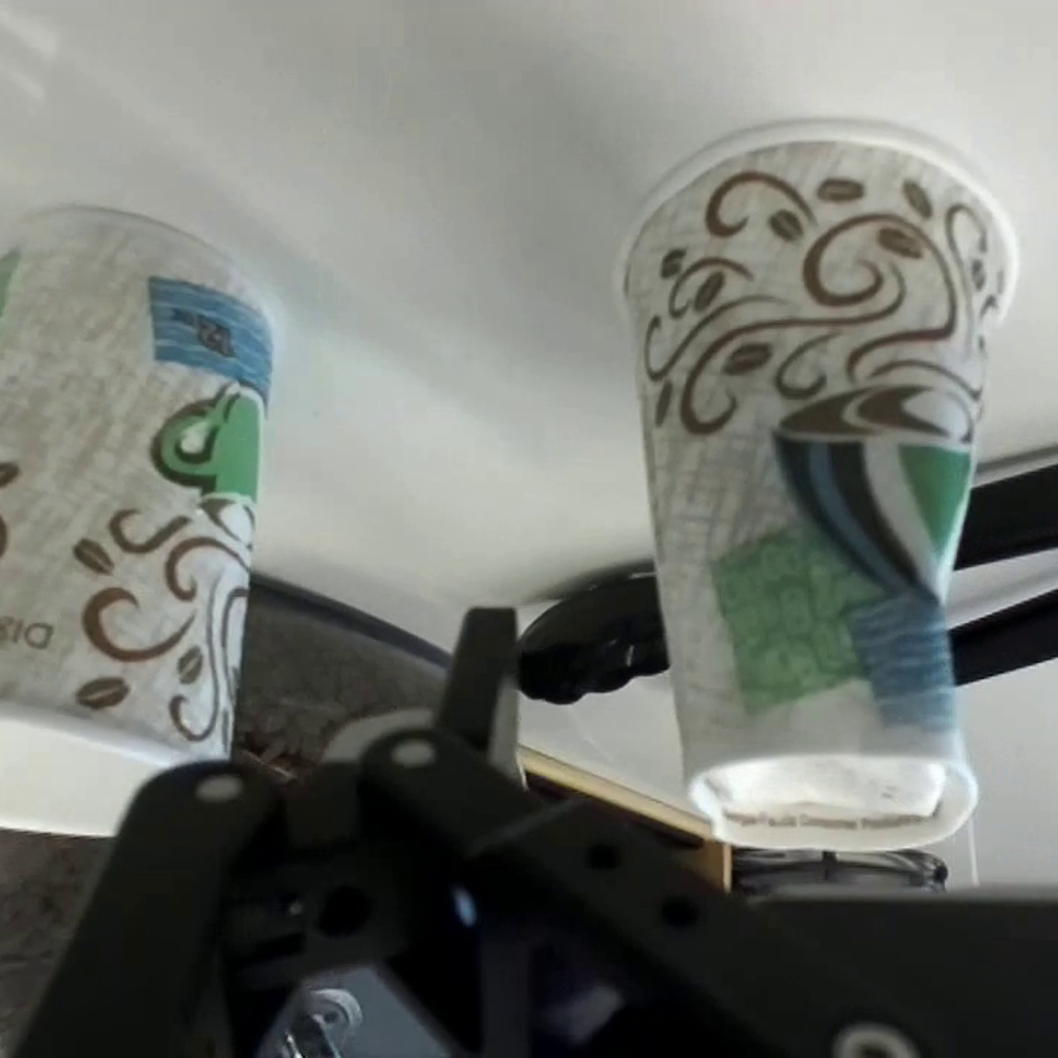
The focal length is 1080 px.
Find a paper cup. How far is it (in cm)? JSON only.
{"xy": [817, 274], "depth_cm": 18.6}
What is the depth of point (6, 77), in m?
0.201
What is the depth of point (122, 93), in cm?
20.3
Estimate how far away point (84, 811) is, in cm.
22.4
